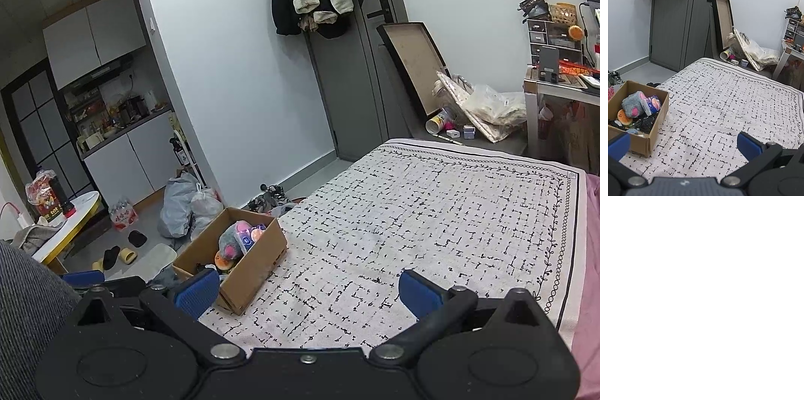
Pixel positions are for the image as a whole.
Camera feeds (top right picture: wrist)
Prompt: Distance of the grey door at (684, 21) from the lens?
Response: It's 1531 mm away.

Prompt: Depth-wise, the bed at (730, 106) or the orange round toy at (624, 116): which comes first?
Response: The orange round toy is closer to the camera.

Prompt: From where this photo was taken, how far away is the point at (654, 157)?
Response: Around 417 mm.

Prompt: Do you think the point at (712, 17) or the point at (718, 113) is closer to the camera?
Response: The point at (718, 113) is closer to the camera.

